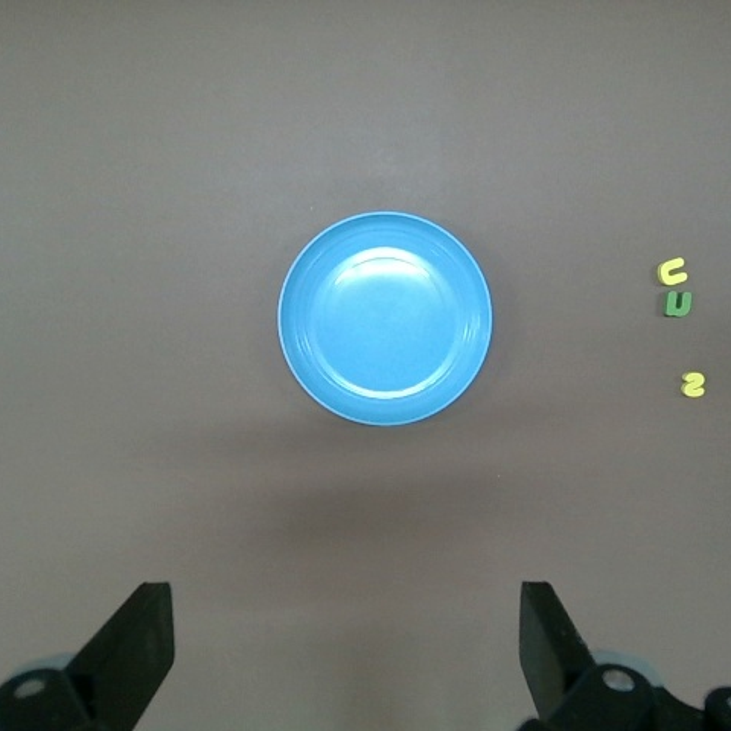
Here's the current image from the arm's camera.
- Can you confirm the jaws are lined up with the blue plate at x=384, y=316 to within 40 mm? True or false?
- false
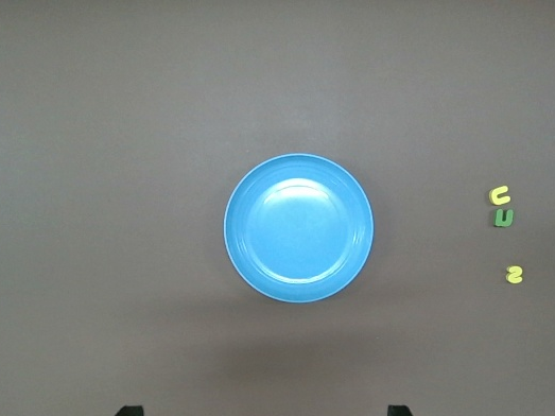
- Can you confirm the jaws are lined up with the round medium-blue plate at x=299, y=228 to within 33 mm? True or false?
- false
